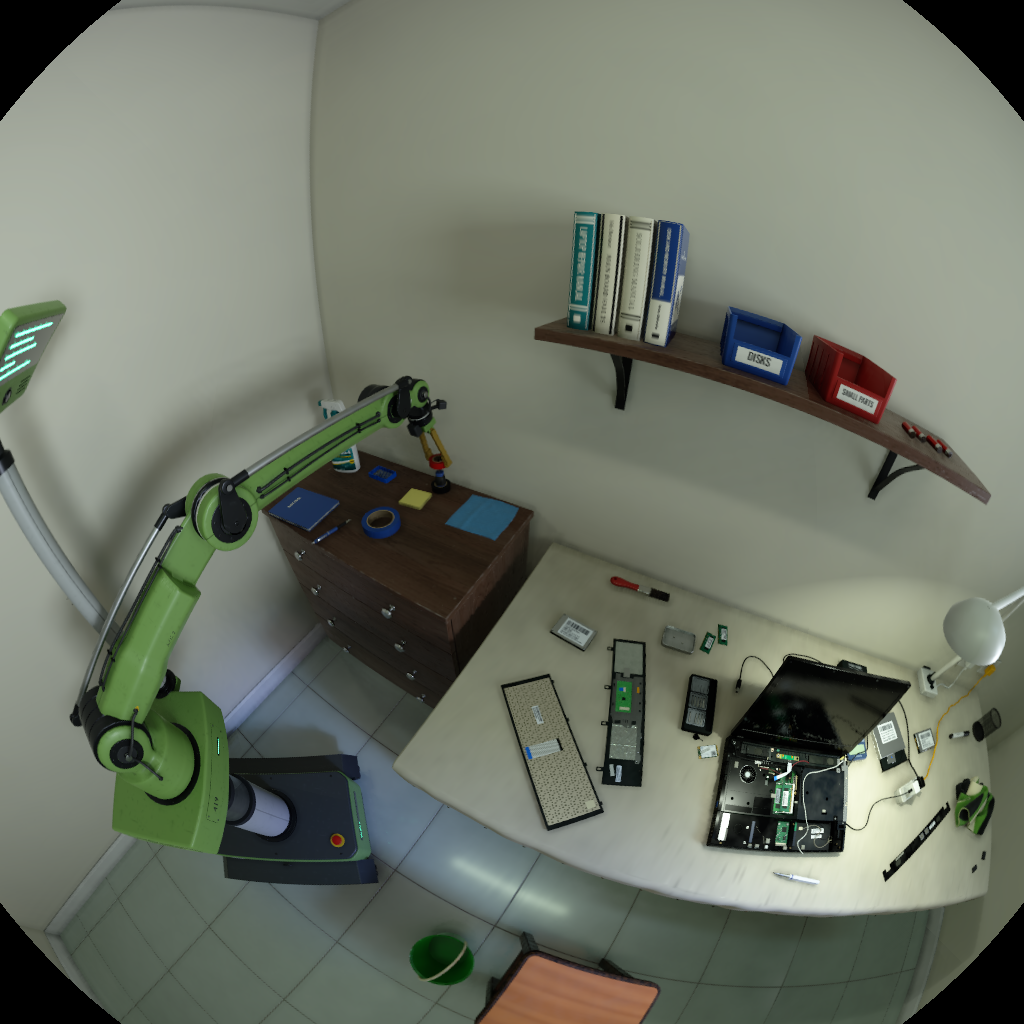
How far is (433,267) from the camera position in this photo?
866mm

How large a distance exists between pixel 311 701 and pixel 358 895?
869 mm

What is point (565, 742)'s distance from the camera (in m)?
0.703

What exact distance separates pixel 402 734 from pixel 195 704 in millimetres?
931

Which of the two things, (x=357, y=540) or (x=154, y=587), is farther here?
(x=357, y=540)

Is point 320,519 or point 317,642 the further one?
point 317,642

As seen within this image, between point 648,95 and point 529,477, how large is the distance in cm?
103.0

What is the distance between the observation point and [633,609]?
0.990 m

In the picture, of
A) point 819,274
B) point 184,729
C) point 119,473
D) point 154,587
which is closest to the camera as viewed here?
point 154,587

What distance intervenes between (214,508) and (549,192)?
895mm

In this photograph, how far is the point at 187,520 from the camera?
1.660 feet

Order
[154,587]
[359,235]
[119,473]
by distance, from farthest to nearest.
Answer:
[359,235]
[119,473]
[154,587]

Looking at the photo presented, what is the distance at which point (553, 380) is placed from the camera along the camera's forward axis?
90.6 cm

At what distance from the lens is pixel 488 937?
0.728 metres

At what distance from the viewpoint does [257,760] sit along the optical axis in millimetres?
1038

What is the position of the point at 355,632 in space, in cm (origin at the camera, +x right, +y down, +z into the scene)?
(-57.9, 44.6, 131.1)

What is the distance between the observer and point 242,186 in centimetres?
65.1

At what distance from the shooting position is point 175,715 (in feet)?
1.844

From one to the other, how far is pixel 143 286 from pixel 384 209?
706mm

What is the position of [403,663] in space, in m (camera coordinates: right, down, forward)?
(-0.371, 0.519, 1.225)

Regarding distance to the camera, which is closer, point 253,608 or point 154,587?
point 154,587

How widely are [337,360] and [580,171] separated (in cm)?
102.2

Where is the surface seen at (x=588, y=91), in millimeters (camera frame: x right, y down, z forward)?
(157, -863, 445)
